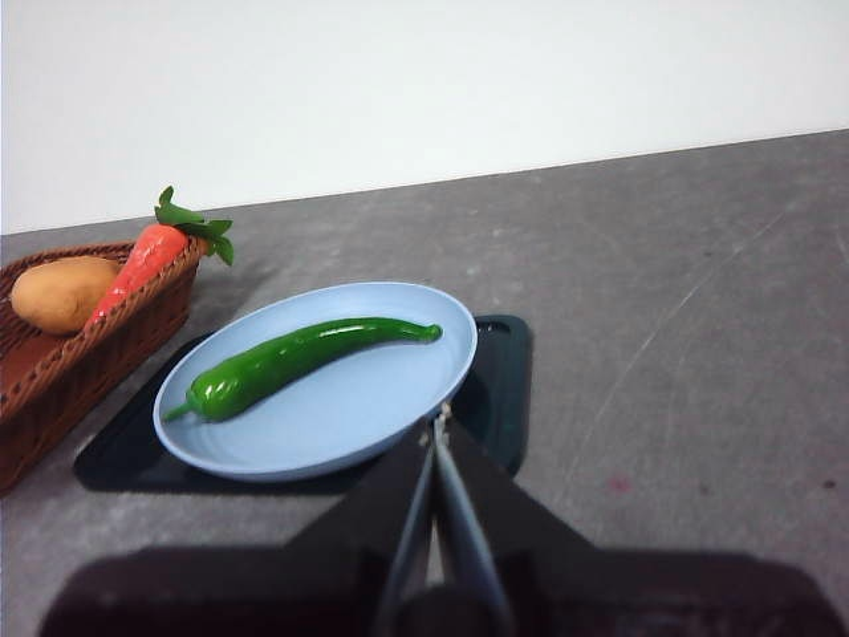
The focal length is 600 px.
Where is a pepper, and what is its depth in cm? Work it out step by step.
Position in the image: (258, 372)
Endpoints: (181, 404), (402, 320)
Apparent span = sqrt((402 - 181)^2 + (404 - 320)^2) = 236 px
Physical span: about 14.7 cm
Depth = focal length * physical span / apparent span = 600 * 14.7 / 236 = 37.4 cm
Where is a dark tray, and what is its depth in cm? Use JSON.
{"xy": [125, 458], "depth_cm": 36.0}
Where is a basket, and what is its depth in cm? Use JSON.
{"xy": [55, 377], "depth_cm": 35.5}
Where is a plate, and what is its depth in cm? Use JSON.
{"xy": [340, 414], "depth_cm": 35.9}
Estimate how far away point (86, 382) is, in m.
0.407
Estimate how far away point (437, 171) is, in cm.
73.1
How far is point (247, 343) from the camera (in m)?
0.415
